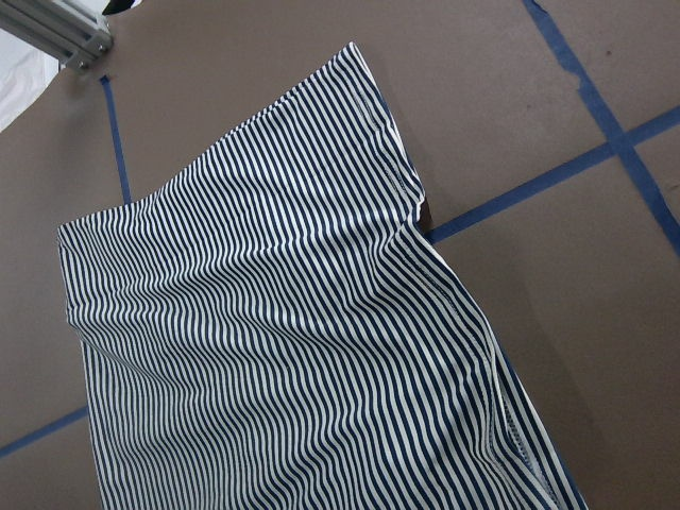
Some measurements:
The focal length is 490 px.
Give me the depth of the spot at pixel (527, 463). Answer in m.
~0.277 meters
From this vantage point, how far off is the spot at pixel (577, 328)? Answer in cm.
~28.5 centimeters
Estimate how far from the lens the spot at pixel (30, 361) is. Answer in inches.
~20.6 inches
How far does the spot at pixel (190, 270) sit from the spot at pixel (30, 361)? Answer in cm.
~24.2 centimeters
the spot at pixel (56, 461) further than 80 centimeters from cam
no
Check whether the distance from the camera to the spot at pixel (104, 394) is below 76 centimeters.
yes
